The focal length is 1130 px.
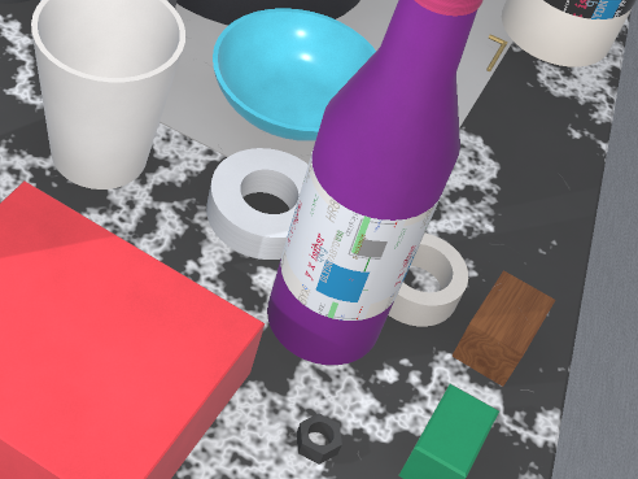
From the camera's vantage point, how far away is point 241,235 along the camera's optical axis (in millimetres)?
595

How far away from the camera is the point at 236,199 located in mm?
603

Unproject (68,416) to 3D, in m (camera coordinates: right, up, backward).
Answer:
(-0.107, -0.075, -0.474)

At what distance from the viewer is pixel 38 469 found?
0.461 m

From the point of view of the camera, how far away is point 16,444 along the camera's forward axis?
0.460 m

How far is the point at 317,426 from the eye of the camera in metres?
0.542

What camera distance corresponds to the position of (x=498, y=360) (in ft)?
1.890

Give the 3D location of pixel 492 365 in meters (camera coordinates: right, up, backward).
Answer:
(0.087, -0.064, -0.581)

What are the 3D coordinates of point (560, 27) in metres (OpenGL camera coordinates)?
(0.153, 0.134, -0.737)

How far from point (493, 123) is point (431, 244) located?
132mm

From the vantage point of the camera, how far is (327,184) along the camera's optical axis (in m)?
0.486

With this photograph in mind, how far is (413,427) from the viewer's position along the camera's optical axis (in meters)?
0.560

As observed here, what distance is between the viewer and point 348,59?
696 millimetres
